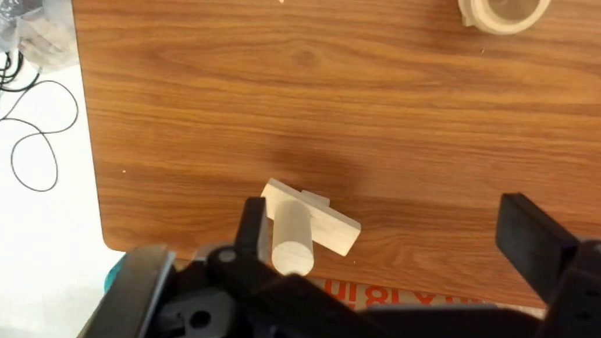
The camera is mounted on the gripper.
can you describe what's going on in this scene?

a black gripper is reaching in over a brown wood-grain board, with a pale wooden piece made of a cylinder and a flat bar near one of its fingers. there's a round cream-coloured thing partly cut off at the top right. off to the left, a thin black cord and a clear plastic bag sit on a white surface.

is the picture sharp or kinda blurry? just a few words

a bit soft, but clear enough

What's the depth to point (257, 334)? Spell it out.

Four inches.

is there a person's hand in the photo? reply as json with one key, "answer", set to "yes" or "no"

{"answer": "no"}

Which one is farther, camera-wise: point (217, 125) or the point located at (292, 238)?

Point (217, 125).

